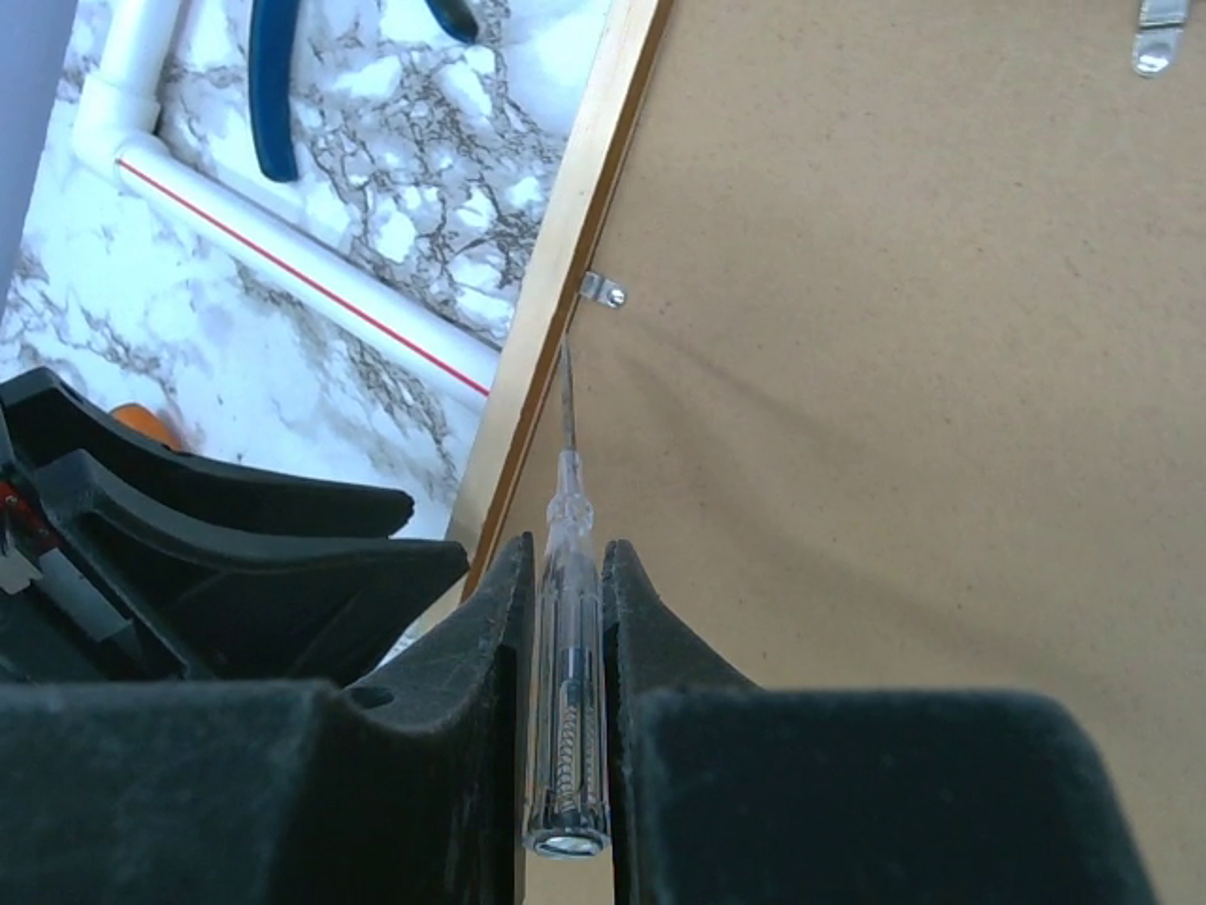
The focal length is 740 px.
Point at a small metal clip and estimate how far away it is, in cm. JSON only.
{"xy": [600, 291], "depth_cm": 23.1}
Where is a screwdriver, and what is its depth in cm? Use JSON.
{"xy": [568, 792], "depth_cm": 9.5}
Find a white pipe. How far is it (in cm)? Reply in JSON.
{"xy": [115, 142], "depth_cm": 36.8}
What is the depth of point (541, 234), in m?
0.229
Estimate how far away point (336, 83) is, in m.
0.338
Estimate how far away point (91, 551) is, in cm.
15.2
